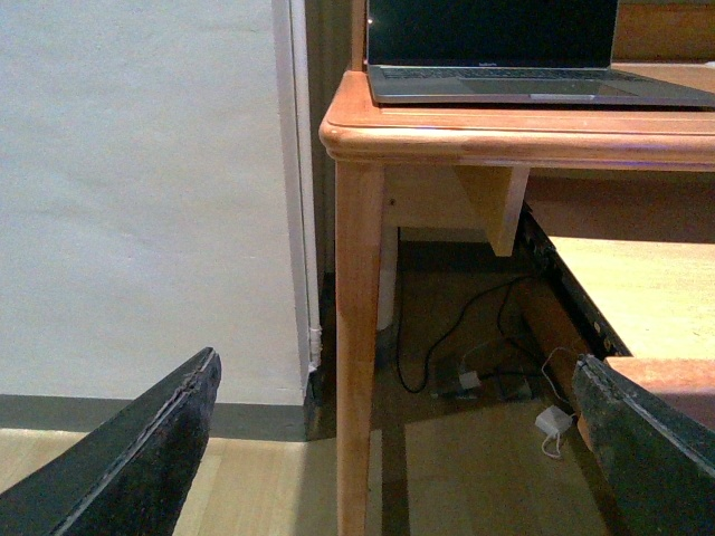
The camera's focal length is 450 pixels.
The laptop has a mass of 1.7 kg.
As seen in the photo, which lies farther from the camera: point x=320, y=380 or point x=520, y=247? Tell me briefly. Looks like point x=320, y=380.
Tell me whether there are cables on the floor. Yes, there are.
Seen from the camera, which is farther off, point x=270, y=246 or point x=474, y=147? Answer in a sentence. Point x=270, y=246 is the farther one.
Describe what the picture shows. A wooden desk with an open drawer and a laptop on top stands next to a pale panel, with cables and adapters on the floor behind it and dark gripper fingers at the lower edges.
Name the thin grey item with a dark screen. A laptop
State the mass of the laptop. 1.7 kg
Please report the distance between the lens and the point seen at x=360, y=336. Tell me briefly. Estimated at 43.2 centimetres.
